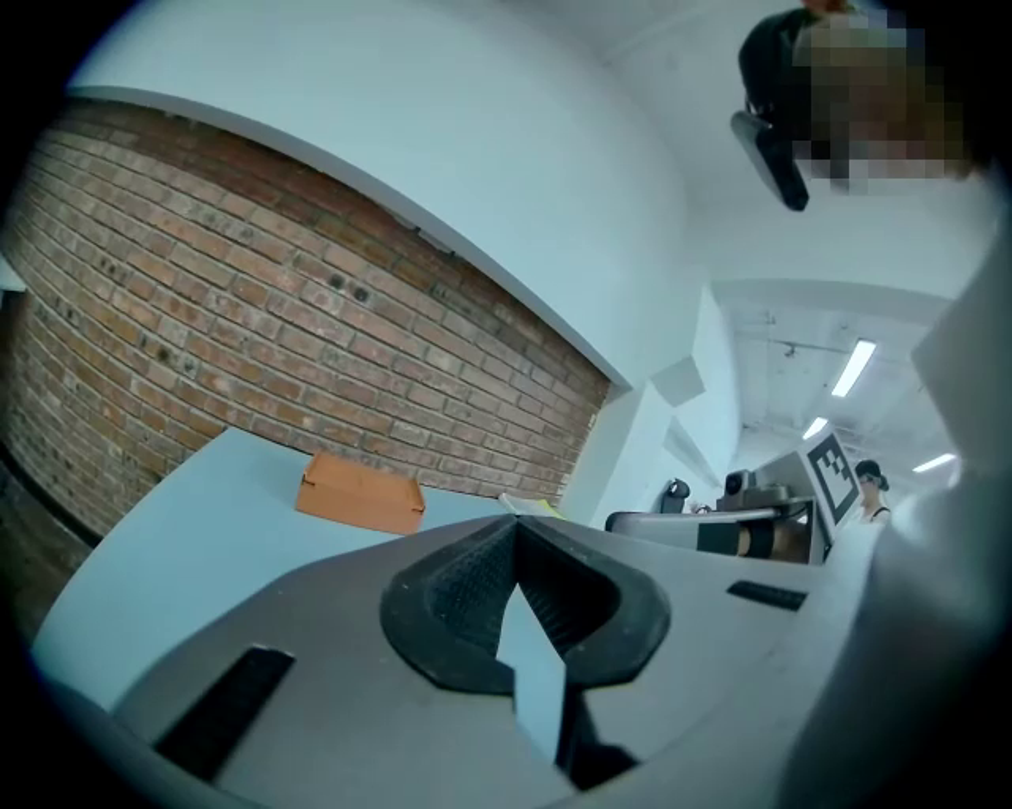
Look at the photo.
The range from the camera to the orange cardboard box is 350mm.
